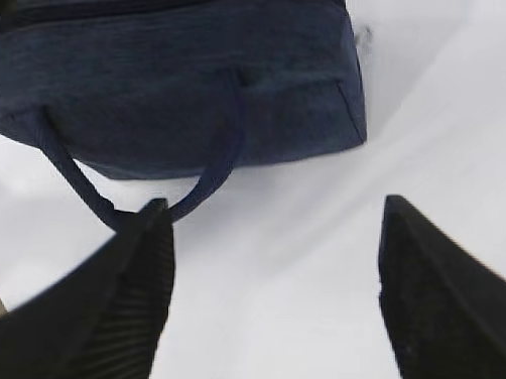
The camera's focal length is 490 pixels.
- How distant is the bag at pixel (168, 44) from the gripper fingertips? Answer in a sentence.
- Measured at the fingertips, my distance to the bag at pixel (168, 44) is 156 mm.
